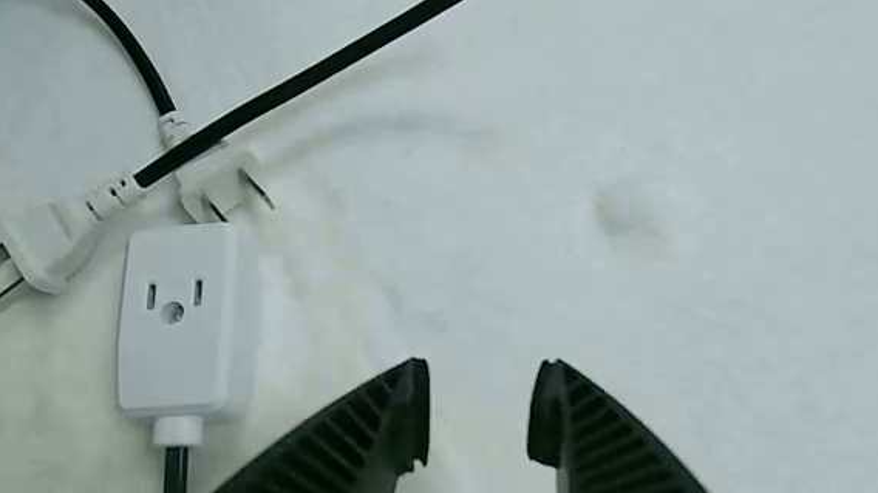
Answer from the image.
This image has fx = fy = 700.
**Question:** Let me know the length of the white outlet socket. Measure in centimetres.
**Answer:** 4.8

